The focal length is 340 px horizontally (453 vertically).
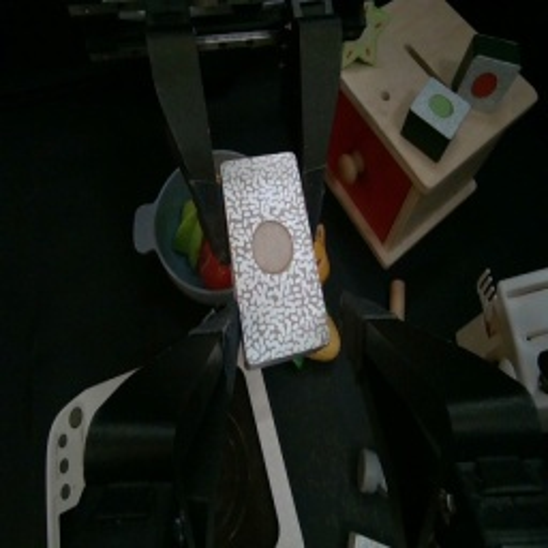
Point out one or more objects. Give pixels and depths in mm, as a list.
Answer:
- box [275,249]: 155 mm
- grey pot [185,225]: 326 mm

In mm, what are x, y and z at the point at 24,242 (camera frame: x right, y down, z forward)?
(-277, -27, 371)

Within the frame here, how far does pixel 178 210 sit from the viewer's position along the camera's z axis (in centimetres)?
35.3

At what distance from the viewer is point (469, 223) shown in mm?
394

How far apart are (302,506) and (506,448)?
0.238m

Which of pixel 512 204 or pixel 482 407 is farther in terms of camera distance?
pixel 512 204

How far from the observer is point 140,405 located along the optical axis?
3.02 inches

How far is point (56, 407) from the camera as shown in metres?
0.303

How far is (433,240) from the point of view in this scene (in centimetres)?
38.4

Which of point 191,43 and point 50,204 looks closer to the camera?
point 191,43

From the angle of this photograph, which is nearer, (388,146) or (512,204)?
(388,146)

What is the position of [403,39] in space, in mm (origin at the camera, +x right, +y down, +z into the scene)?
(128, -174, 328)

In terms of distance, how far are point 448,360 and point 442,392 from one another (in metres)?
0.014

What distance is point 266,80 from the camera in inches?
19.15

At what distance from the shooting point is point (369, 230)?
369 millimetres

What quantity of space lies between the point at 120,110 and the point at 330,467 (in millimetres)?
426

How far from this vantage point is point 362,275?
364mm

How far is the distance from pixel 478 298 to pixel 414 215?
0.108 m
